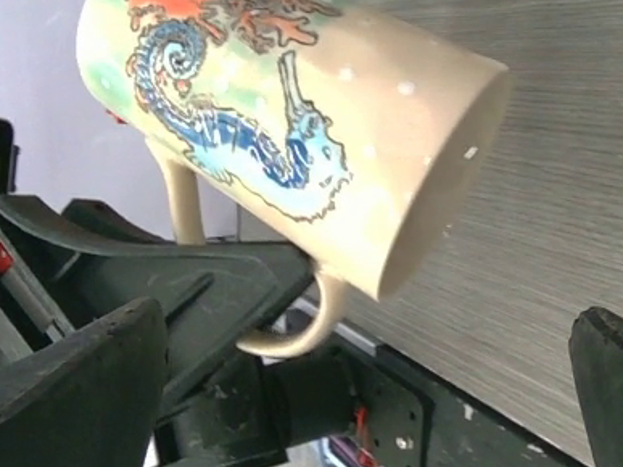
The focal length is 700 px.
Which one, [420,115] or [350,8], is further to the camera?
[350,8]

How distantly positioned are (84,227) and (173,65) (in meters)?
0.10

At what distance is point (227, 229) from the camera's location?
78.1 centimetres

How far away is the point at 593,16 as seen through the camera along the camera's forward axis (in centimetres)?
30.7

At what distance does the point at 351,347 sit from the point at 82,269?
11.51 inches

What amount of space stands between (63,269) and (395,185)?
135 mm

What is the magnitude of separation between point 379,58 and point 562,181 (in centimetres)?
16.4

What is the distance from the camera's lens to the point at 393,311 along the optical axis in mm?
479

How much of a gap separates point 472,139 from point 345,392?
32.6 centimetres

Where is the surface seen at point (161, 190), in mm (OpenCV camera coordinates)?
(-154, -44, 749)

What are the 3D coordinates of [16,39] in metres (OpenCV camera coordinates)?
(-0.263, -0.175, 0.655)

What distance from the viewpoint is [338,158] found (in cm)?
20.8

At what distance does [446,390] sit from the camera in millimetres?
432

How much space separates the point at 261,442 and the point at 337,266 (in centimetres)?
25.5

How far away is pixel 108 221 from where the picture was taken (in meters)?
0.31

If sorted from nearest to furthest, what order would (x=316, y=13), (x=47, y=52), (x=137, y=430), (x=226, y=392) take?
(x=137, y=430)
(x=316, y=13)
(x=226, y=392)
(x=47, y=52)

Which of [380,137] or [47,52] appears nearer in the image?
[380,137]

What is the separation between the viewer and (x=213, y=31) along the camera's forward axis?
0.23 metres

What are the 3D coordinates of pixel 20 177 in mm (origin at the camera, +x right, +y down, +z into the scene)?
(-272, -52, 684)

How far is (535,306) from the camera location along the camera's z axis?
35.8 cm

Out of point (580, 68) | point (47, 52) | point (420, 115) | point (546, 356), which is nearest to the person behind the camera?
point (420, 115)

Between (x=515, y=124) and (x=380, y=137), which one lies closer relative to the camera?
(x=380, y=137)

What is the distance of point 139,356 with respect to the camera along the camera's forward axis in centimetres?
13.6
